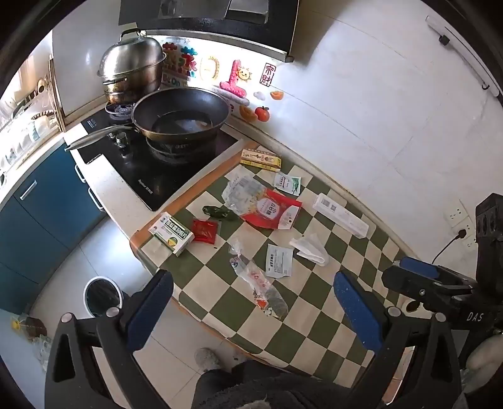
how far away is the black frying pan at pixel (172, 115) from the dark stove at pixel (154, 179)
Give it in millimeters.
Roughly 250 millimeters in a straight line.
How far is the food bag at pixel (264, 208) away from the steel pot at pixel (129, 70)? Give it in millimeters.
Close to 700 millimeters.
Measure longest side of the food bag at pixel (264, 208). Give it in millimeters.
Approximately 213 millimeters.
